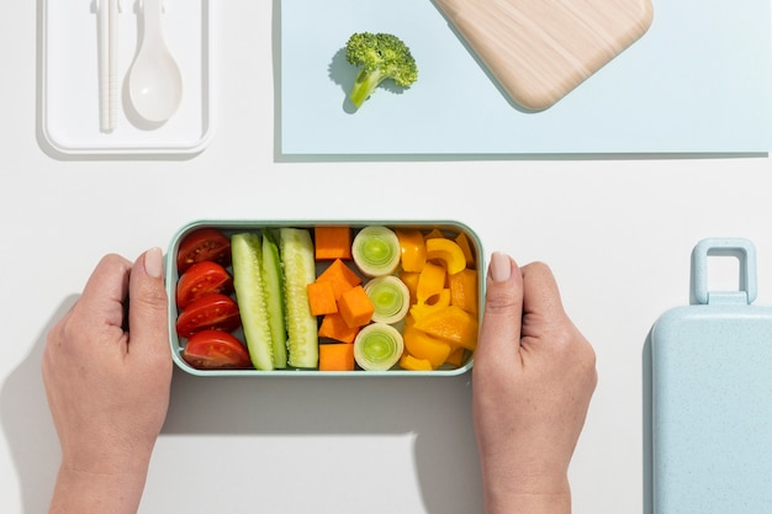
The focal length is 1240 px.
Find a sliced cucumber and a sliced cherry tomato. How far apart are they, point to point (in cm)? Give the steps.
Sliced cucumber: pixel (299, 296), depth: about 74.4 cm
Sliced cherry tomato: pixel (216, 351), depth: about 73.2 cm
Offset in the image plane: about 5.8 cm
Depth offset = 74.4 - 73.2 = 1.2 cm
Straight-line distance = sqrt(offset in the image plane^2 + depth offset^2) = sqrt(5.8^2 + 1.2^2) = 5.9 cm
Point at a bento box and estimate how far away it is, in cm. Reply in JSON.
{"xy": [323, 298], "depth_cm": 74.0}
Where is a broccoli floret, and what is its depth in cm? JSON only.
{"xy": [379, 63], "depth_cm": 74.5}
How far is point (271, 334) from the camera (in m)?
0.746
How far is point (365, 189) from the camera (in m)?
0.772
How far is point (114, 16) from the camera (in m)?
0.764
